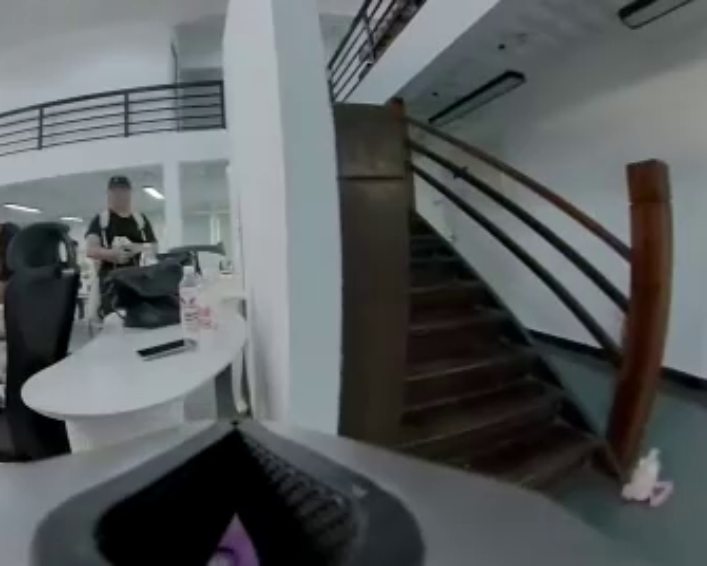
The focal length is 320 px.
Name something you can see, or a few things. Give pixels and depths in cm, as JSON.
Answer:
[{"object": "dark staircase", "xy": [465, 362], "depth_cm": 150.3}]

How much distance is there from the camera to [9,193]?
2.652m

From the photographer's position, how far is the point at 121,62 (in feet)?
9.906

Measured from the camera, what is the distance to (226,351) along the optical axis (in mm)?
742

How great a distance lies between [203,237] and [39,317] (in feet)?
12.669

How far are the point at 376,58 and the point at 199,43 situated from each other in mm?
2849

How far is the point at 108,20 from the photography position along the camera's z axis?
279.5 cm

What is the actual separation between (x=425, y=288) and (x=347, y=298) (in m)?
1.338

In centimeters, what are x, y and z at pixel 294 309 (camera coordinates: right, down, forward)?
(-10.0, 4.7, 55.3)

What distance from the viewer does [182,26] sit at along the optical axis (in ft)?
11.090

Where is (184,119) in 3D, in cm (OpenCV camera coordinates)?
(-212.2, -224.0, 352.4)

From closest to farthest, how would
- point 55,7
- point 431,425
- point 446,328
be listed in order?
1. point 431,425
2. point 446,328
3. point 55,7

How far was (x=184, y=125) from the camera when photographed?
357.4cm

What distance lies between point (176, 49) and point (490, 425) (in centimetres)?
536.9

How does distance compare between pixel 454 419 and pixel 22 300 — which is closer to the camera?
pixel 22 300

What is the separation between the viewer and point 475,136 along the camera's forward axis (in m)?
3.075

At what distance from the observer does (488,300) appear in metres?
1.916
